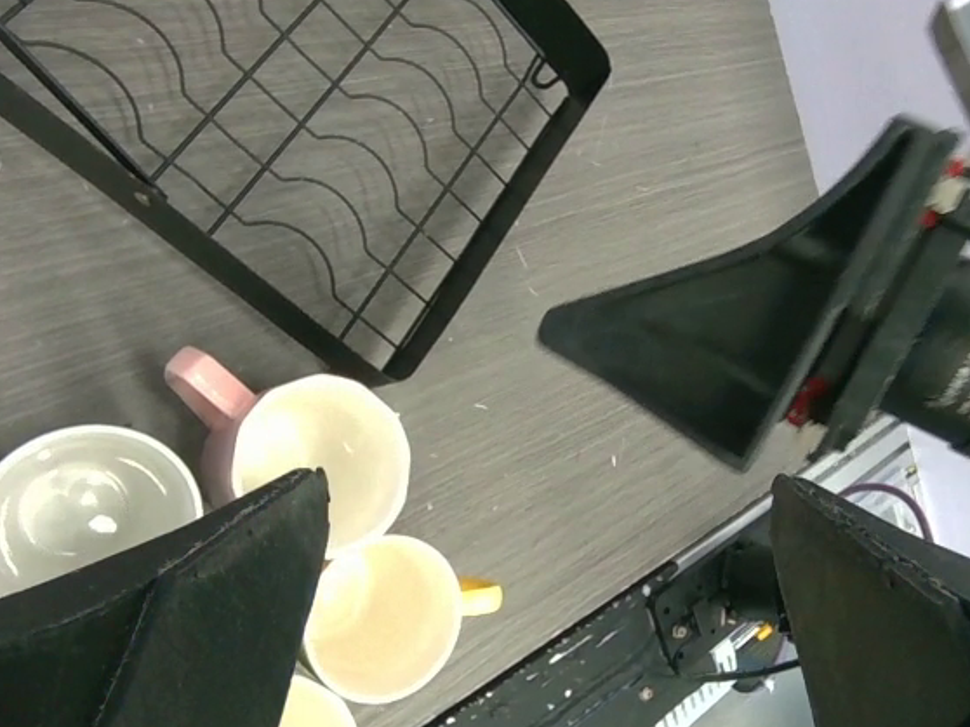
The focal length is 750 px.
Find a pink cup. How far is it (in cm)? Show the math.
Pixel: (317, 425)
Endpoints: (173, 389), (403, 499)
Size in pixels = √((403 − 173)² + (499 − 389)²) = 255 px
Actual size ≈ 11.7 cm
Distance from the camera = focal length × actual size / size in pixels = 750 × 11.7 / 255 = 34.4 cm
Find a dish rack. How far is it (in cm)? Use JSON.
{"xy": [322, 120], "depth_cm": 44.4}
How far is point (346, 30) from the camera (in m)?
0.46
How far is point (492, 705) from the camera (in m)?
0.51
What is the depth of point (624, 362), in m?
0.23
